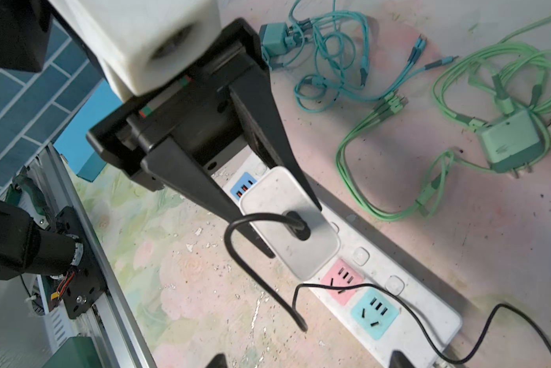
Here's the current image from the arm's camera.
Suppose the picture is spun 180°: on which side of the white plug seen at (311, 257) does the power strip seen at (409, 323) land, left or right? left
Going straight to the power strip seen at (409, 323) from the white plug seen at (311, 257), does the wrist move toward the image's right or left side? right
